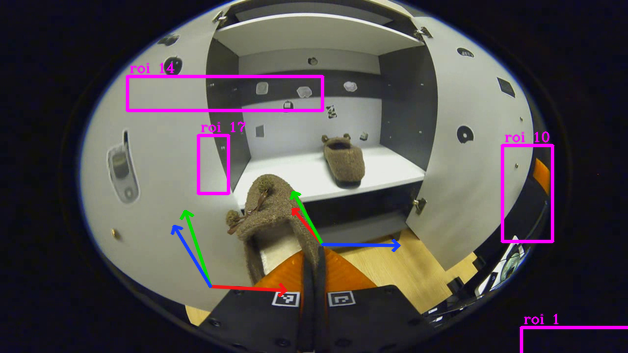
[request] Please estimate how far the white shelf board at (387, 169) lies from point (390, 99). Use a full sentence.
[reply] distance from the white shelf board at (387, 169) to point (390, 99) is roughly 31.6 centimeters
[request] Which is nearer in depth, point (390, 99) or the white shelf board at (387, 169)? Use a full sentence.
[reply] Of point (390, 99) and the white shelf board at (387, 169), nearest the camera position is the white shelf board at (387, 169).
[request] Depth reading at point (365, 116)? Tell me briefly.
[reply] The camera is separated from point (365, 116) by 52.6 centimeters.
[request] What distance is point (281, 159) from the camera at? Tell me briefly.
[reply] In camera coordinates, point (281, 159) has a depth of 48.2 centimeters.
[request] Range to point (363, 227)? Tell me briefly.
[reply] Point (363, 227) is at a depth of 41.8 centimeters.
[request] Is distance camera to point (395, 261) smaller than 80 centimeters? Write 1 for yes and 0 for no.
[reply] 1
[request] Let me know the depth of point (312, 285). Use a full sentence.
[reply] From the look of it, point (312, 285) is 7.7 centimeters from the camera.
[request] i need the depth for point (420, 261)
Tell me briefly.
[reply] Point (420, 261) has a depth from the camera of 36.7 centimeters.
